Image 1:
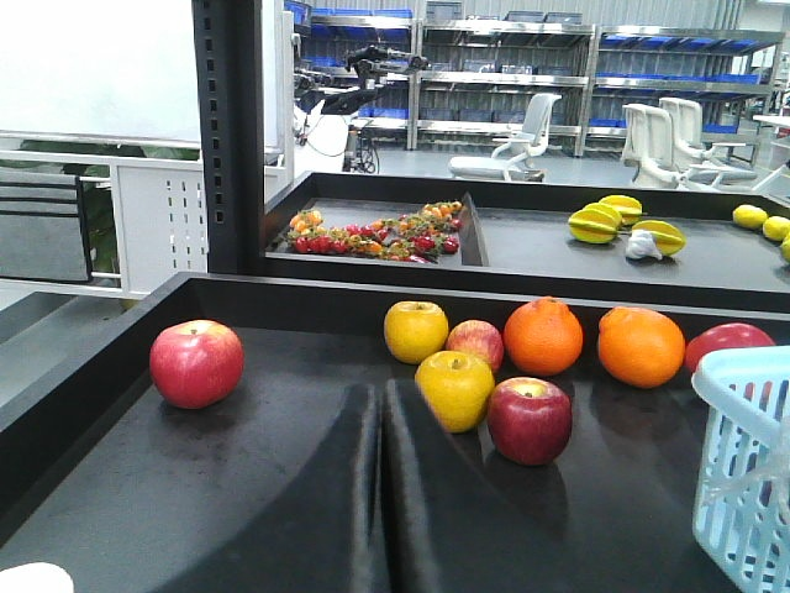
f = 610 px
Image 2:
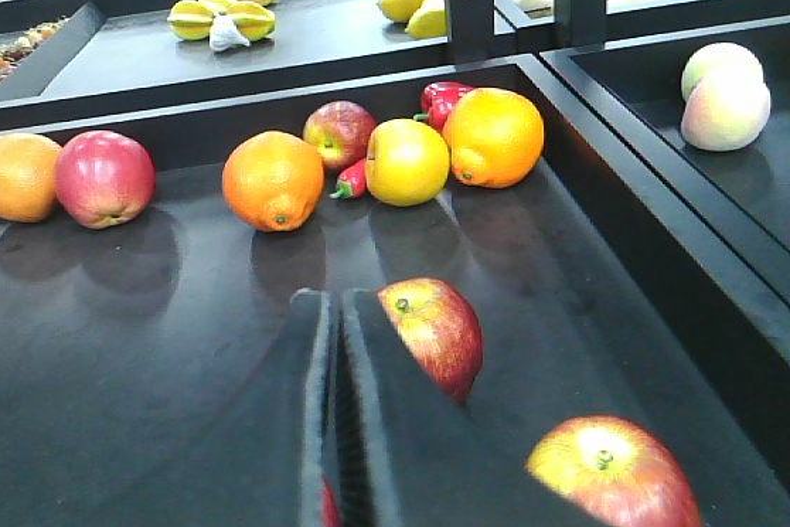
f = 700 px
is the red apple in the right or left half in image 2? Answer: Left
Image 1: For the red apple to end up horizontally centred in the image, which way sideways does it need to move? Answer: Right
